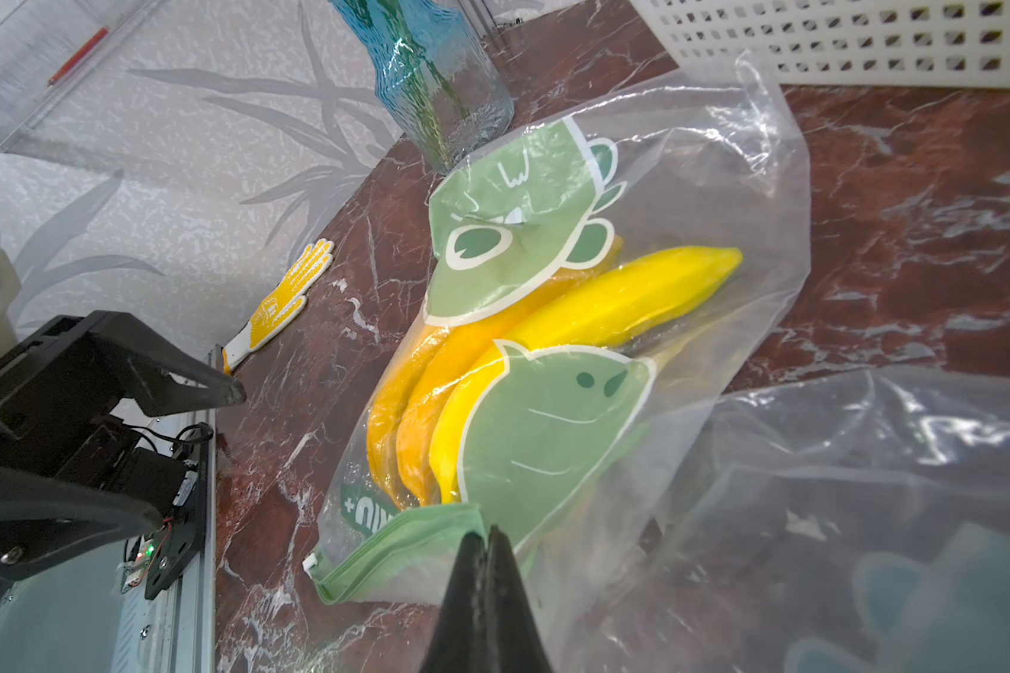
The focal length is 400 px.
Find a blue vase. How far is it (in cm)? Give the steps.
Location: (441, 89)
Opposite edges: (375, 87), (470, 28)
Span in the image = √((470 − 375)² + (87 − 28)²) = 112 px
Actual span ≈ 11.4 cm
Depth = focal length × actual span / span in the image = 400 × 11.4 / 112 = 40.7 cm
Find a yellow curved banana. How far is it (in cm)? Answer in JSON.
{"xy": [638, 296], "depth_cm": 19.1}
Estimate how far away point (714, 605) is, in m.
0.14
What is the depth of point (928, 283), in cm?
15.8
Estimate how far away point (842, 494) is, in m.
0.14
